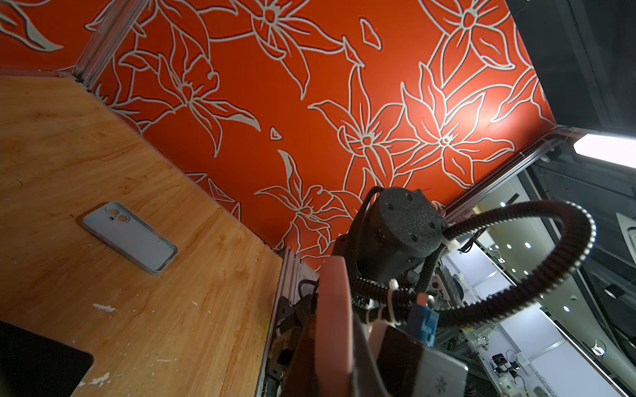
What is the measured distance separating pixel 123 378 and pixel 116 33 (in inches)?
28.29

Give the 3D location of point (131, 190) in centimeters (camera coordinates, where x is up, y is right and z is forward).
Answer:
(1.6, -40.2, 52.0)

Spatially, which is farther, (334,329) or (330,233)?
(330,233)

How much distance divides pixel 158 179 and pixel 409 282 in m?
0.622

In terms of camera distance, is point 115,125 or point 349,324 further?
point 115,125

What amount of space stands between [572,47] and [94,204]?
344.7 centimetres

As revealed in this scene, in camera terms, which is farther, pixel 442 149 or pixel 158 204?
pixel 442 149

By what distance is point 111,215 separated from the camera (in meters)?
0.453

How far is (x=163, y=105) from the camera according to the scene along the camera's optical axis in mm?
682

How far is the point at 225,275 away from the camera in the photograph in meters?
0.574

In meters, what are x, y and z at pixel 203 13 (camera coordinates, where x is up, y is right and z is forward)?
(0.443, -0.291, 0.596)

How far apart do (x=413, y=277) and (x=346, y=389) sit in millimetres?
202

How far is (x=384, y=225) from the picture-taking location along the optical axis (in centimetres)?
16.9

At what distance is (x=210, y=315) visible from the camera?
19.08 inches

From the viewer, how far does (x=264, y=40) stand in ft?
2.023

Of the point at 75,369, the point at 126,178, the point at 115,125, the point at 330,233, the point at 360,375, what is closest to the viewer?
the point at 360,375

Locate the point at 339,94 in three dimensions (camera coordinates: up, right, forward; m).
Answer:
(0.282, 0.064, 0.666)

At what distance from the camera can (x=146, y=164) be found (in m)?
0.598

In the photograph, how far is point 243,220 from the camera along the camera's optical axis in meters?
0.831

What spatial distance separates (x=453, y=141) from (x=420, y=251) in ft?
2.245

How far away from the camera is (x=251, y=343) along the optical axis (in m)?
0.516

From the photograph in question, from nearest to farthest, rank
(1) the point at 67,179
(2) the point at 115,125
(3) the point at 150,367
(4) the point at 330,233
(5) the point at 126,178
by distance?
1. (3) the point at 150,367
2. (1) the point at 67,179
3. (5) the point at 126,178
4. (2) the point at 115,125
5. (4) the point at 330,233

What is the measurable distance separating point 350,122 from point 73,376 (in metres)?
0.698
